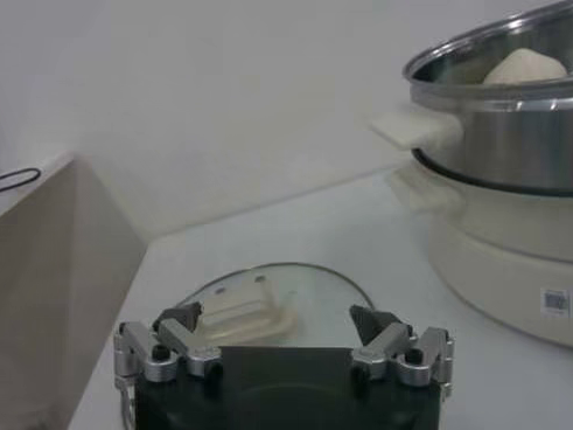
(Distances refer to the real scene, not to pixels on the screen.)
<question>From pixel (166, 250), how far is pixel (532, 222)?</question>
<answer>About 53.7 centimeters</answer>
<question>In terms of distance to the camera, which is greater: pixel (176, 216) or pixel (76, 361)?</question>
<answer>Pixel (76, 361)</answer>
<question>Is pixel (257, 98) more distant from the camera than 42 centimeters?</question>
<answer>Yes</answer>
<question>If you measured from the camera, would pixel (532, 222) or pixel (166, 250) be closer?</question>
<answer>Pixel (532, 222)</answer>
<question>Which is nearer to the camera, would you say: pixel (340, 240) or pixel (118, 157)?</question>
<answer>Pixel (340, 240)</answer>
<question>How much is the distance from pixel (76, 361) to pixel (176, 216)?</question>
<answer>About 45.1 centimeters</answer>
